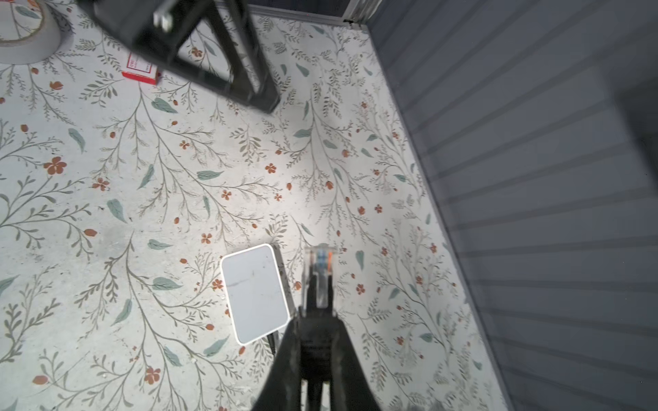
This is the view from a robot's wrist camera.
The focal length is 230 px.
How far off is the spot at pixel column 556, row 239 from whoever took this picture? approx. 14.5in
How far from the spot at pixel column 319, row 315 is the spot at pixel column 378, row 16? approx. 27.2in
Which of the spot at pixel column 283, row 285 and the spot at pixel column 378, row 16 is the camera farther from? the spot at pixel column 378, row 16
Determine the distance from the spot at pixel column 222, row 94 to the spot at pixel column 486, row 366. approx. 24.3in
